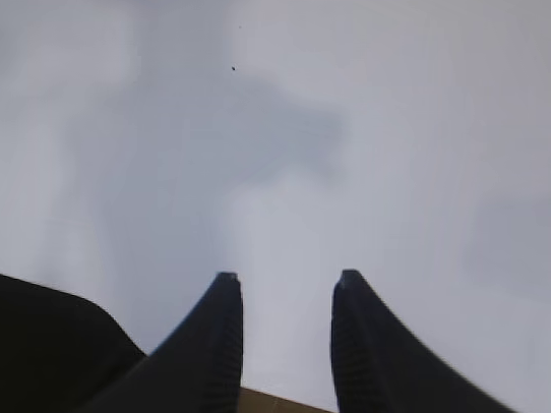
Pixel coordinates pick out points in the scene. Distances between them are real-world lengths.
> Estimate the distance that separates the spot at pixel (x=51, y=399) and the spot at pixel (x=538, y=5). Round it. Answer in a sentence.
They're about 38 cm apart.
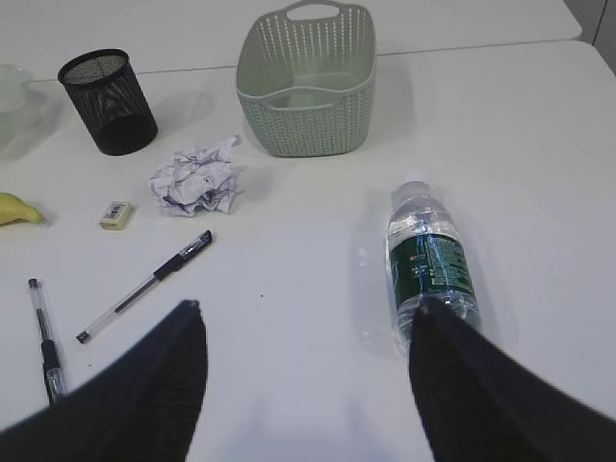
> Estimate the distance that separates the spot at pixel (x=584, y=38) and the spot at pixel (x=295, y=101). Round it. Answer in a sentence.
They're about 45 cm apart.
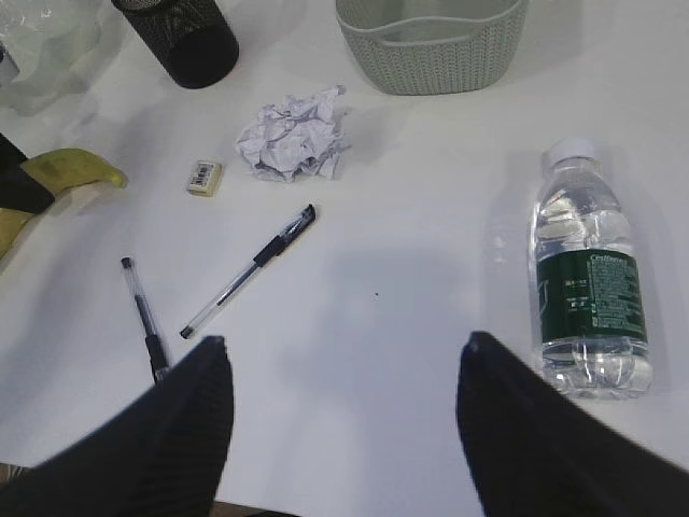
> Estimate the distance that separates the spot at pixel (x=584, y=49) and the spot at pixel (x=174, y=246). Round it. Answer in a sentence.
They're about 40 cm apart.
